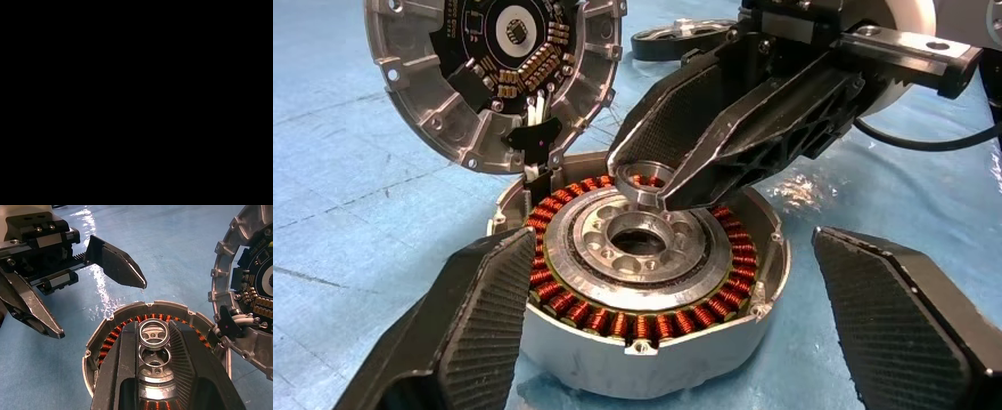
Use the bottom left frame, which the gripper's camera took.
distance camera pixel column 219, row 303
Roughly is fine.
12cm
What's nearer the camera in this picture, pixel column 157, row 249 or pixel column 17, row 360?
pixel column 17, row 360
what's the real distance pixel column 219, row 303 to pixel column 226, row 333
Roughly is fine.
2cm
